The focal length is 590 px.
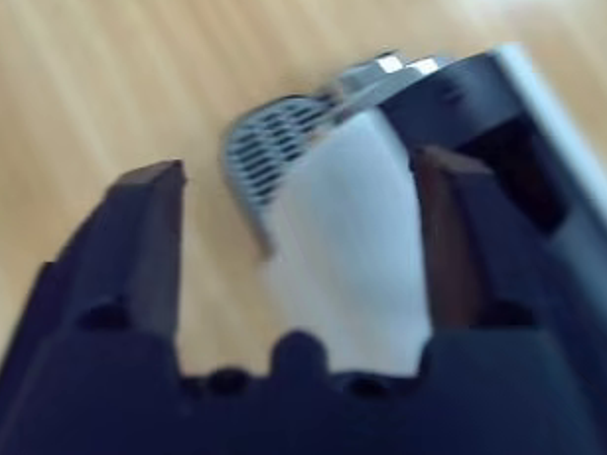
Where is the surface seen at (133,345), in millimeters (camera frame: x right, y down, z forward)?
(-18, 12, 62)

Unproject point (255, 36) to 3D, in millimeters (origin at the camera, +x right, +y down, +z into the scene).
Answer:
(-34, -136, 410)

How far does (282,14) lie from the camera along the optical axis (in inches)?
16.42

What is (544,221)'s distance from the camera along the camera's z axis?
0.18 m

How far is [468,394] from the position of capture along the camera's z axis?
0.195 ft

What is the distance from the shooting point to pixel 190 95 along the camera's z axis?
39.3 cm

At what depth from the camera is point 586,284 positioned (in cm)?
17.4

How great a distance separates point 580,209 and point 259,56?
28.0cm

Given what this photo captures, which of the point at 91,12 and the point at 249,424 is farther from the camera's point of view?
the point at 91,12

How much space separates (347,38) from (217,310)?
21.6 centimetres

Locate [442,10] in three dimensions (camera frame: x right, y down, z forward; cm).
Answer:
(10.7, -16.7, 44.2)

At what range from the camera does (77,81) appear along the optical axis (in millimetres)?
381

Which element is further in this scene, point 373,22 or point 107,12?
point 373,22

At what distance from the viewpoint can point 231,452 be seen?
5.3 cm

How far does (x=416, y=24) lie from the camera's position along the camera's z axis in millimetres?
435

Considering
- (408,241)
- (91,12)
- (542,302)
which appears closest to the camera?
(542,302)

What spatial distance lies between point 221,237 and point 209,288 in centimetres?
3.4

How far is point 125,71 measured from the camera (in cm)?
38.8

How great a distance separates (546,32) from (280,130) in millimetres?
240

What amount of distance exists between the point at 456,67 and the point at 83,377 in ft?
0.51

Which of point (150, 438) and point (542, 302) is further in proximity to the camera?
point (542, 302)

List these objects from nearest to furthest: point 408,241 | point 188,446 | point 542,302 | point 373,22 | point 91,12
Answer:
1. point 188,446
2. point 542,302
3. point 408,241
4. point 91,12
5. point 373,22

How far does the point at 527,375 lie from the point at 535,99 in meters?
0.15
